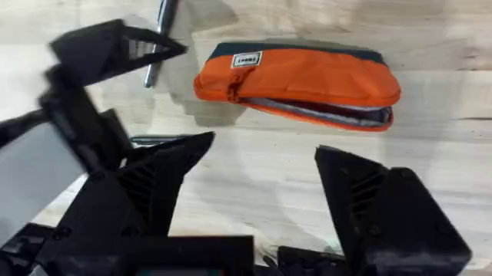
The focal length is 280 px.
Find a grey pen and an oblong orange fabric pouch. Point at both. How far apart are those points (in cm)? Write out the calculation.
Grey pen: pixel (151, 75), depth ≈ 41.5 cm
Oblong orange fabric pouch: pixel (330, 87), depth ≈ 26.4 cm
Gap in the image plane ≈ 22.5 cm
Depth gap = 41.5 - 26.4 = 15.1 cm
Distance = sqrt(gap in the image plane^2 + depth gap^2) = sqrt(22.5^2 + 15.1^2) = 27.1 cm
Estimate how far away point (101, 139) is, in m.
0.26
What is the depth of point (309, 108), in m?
0.28
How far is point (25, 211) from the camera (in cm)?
22.1
